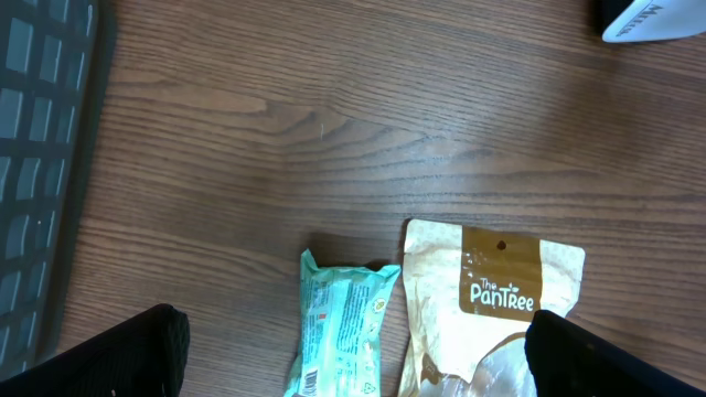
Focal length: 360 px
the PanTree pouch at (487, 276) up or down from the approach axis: down
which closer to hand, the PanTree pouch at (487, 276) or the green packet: green packet
